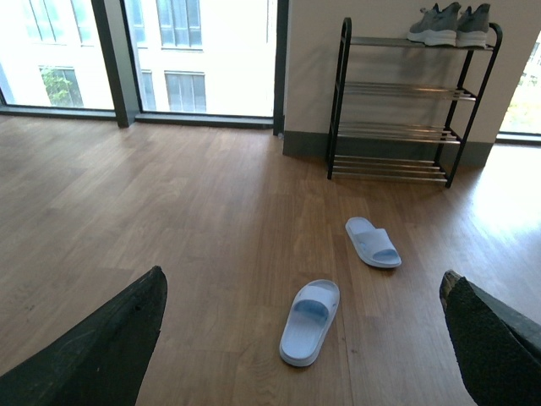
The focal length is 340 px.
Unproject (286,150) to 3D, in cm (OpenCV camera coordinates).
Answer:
(6.6, -23.3, 139.0)

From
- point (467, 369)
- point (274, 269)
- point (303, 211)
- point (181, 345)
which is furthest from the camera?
point (303, 211)

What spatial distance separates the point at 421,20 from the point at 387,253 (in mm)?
764

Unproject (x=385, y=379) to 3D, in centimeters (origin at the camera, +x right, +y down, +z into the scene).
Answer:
(21.2, 31.5, 61.5)

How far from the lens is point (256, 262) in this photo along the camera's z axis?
2.814 feet

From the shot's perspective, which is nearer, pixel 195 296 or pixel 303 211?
pixel 195 296

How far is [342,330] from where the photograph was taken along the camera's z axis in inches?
27.63

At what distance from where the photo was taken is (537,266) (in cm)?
86.3

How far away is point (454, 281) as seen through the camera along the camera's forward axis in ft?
0.304

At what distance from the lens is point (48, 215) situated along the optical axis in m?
1.018

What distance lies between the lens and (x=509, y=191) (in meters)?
1.185

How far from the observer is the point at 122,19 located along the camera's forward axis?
1.531m

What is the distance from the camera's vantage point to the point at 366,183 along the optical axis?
1218 millimetres

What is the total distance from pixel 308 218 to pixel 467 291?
0.940 meters

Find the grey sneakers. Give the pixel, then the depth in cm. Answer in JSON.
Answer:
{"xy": [448, 26], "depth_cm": 99.3}

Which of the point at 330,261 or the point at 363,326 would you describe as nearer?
the point at 363,326

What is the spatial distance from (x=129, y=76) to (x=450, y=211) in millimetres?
1536

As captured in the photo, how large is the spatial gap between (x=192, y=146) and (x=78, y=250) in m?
0.721
